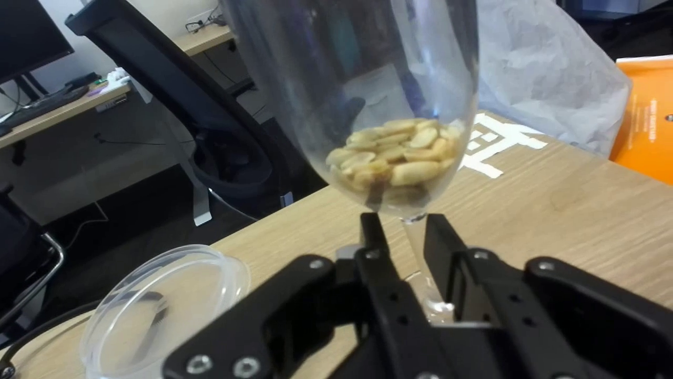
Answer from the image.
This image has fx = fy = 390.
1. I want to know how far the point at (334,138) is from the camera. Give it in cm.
13.5cm
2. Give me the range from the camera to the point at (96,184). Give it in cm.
269.2cm
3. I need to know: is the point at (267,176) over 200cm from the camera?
no
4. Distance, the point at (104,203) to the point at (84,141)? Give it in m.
0.484m
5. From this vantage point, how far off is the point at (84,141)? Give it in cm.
252.1cm
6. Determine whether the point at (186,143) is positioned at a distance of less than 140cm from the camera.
no
